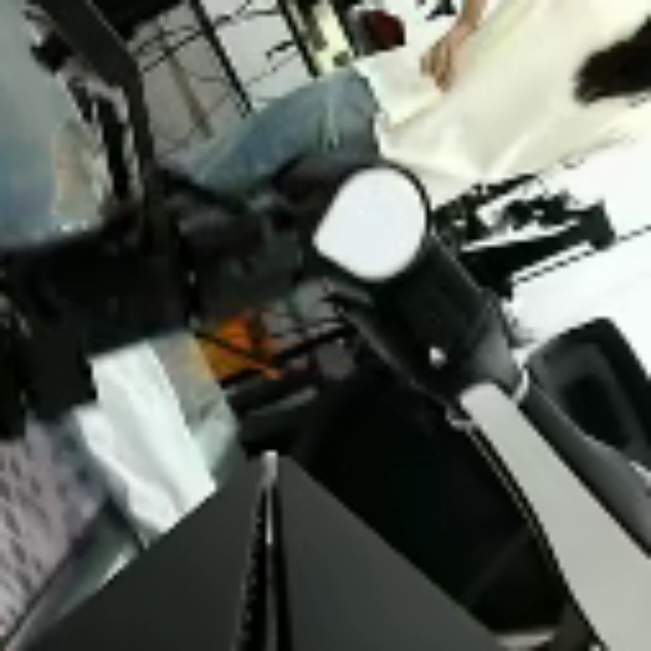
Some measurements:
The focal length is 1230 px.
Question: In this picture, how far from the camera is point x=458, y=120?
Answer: About 2.41 m.

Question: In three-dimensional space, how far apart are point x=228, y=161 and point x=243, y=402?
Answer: About 0.58 m.

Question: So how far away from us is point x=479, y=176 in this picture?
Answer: About 2.46 m.

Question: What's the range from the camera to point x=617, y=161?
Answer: About 4.91 m.

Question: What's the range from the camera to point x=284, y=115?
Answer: About 2.52 m.

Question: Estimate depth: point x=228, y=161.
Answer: About 2.58 m.

